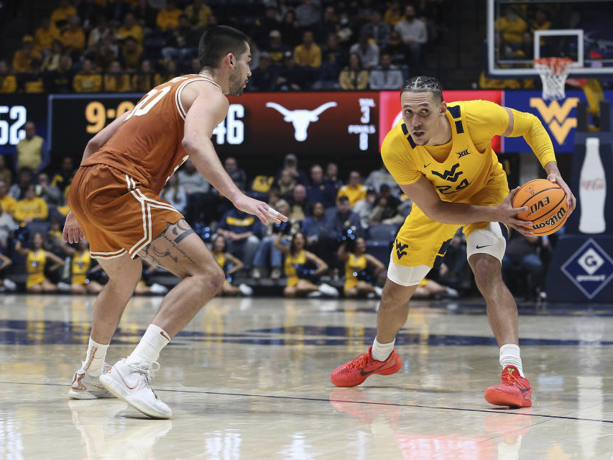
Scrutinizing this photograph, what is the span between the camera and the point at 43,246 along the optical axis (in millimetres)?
15062

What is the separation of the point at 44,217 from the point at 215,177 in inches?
466

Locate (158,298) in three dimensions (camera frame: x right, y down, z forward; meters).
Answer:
(-2.12, 0.98, 13.58)

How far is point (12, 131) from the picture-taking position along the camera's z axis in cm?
1680

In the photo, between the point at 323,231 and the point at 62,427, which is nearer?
the point at 62,427

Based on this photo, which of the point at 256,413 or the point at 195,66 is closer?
the point at 256,413

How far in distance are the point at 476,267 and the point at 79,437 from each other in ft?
8.00

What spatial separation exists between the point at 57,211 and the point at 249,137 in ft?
11.2

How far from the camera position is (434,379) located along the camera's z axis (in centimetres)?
585

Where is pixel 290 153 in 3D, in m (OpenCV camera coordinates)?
(-0.27, -1.31, 16.25)

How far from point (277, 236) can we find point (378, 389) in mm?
8866

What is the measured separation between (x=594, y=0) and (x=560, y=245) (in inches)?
132

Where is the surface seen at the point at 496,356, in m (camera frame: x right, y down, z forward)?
(1.40, 0.93, 6.97)

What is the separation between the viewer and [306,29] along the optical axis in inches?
706

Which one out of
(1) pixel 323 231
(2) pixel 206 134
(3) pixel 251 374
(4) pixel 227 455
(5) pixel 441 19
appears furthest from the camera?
(5) pixel 441 19

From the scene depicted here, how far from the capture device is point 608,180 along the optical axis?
12807 mm

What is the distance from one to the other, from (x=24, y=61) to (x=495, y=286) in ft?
49.0

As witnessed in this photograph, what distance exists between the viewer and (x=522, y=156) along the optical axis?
1583 centimetres

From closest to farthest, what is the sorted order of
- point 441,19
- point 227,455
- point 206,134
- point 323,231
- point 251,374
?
1. point 227,455
2. point 206,134
3. point 251,374
4. point 323,231
5. point 441,19

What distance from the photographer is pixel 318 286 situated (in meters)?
14.2

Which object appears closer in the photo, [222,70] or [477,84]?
[222,70]

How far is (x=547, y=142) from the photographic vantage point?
5459mm

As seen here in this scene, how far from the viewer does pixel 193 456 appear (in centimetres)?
371
